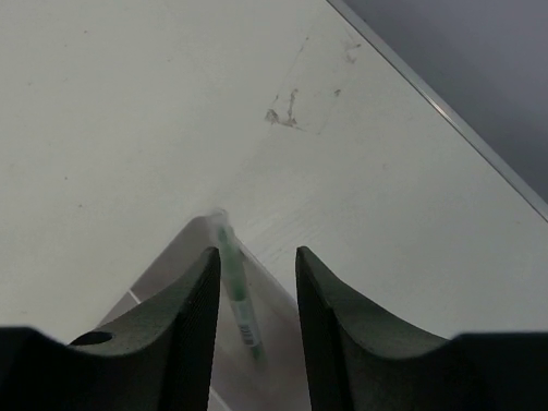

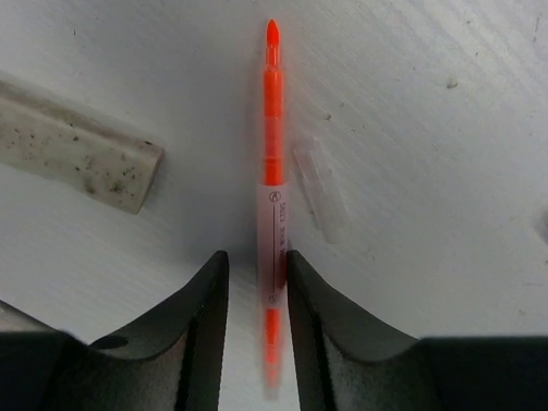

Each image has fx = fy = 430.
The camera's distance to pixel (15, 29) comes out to 11 cm.
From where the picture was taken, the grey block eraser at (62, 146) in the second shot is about 12 cm away.
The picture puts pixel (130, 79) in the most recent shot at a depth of 12 cm.
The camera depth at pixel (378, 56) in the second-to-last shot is 35 cm.
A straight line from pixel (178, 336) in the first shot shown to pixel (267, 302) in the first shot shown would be 22 cm long.
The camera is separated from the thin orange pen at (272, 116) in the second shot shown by 12 cm.
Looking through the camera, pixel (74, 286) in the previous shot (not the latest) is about 29 cm away.
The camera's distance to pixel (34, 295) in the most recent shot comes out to 16 cm.
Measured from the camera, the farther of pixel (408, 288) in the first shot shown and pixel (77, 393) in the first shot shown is pixel (408, 288) in the first shot shown.
